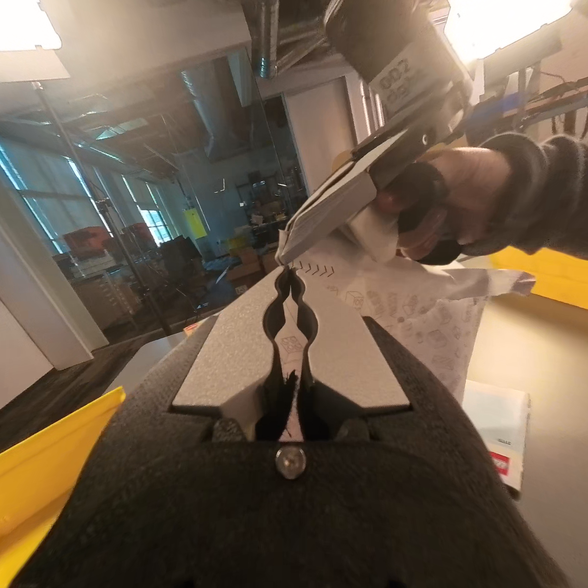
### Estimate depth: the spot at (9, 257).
2.423 m

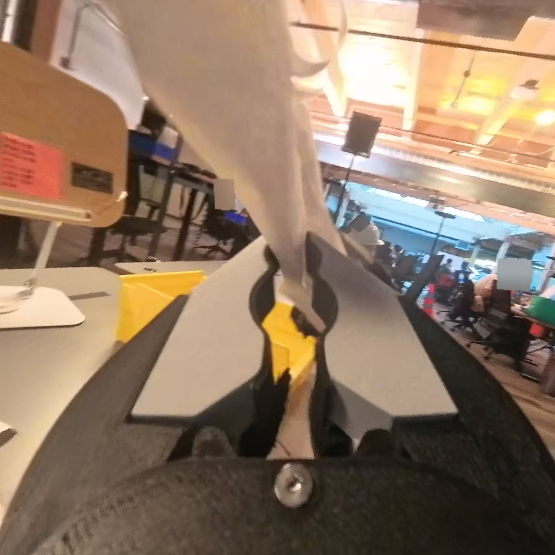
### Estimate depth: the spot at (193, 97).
0.075 m

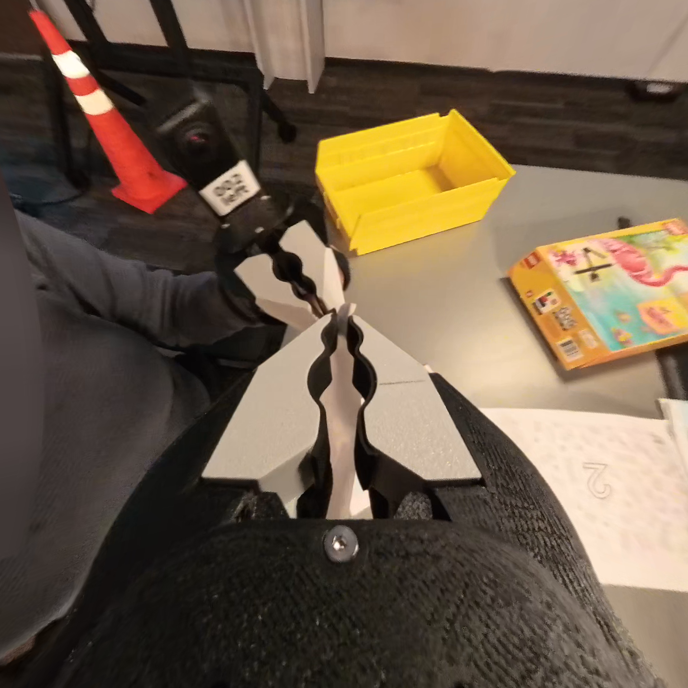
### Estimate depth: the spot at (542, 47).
1.994 m

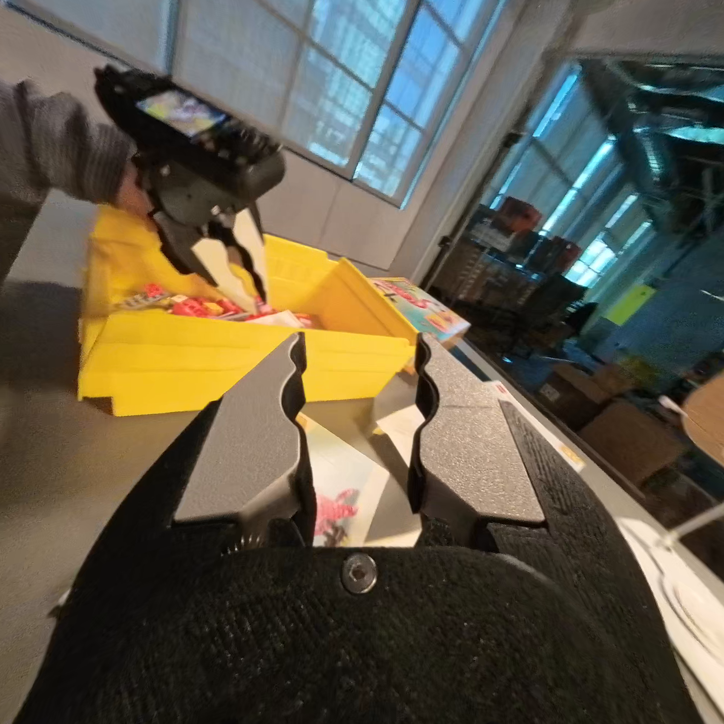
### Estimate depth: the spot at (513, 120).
3.023 m

